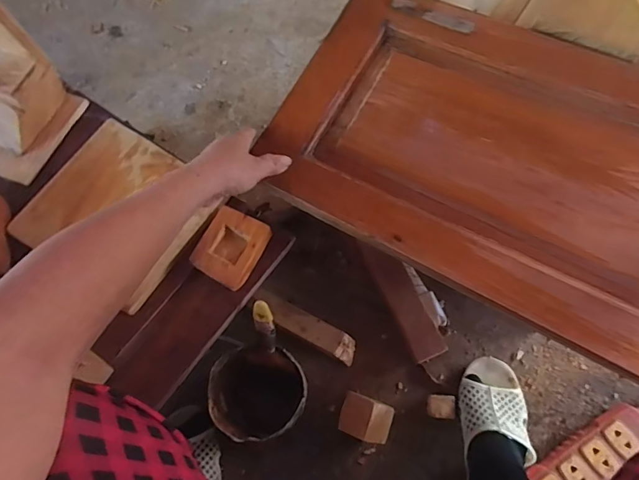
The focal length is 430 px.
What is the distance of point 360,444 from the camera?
60.5cm

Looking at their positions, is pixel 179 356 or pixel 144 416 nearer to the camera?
pixel 144 416

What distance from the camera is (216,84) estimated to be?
0.889 metres

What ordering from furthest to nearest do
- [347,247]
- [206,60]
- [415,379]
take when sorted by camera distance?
[206,60], [347,247], [415,379]

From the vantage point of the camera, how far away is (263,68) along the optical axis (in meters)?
0.900

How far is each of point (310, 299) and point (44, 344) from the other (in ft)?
1.536

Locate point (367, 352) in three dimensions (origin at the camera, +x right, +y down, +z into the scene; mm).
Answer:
(73, 172, 664)

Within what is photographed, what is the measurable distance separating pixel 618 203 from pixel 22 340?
0.533m

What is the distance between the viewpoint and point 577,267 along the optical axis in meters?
0.449

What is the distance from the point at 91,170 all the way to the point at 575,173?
589 millimetres

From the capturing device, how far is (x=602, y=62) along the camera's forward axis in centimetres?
50.8

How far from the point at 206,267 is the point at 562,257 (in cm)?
38.5

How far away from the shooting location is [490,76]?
1.749ft

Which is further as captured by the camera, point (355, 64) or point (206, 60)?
point (206, 60)

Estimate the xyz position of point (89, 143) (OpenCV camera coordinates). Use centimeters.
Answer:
(-31.4, -13.2, 59.1)

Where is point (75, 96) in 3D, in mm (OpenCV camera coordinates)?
(-357, -209, 634)

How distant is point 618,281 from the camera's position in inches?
17.22

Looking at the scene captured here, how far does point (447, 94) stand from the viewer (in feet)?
1.754

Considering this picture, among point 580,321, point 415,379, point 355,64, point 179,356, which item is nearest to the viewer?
point 580,321

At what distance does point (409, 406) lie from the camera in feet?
2.031

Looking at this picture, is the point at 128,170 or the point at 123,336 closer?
the point at 123,336

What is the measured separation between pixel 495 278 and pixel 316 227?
349 mm

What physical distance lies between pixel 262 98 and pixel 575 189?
60.2 cm
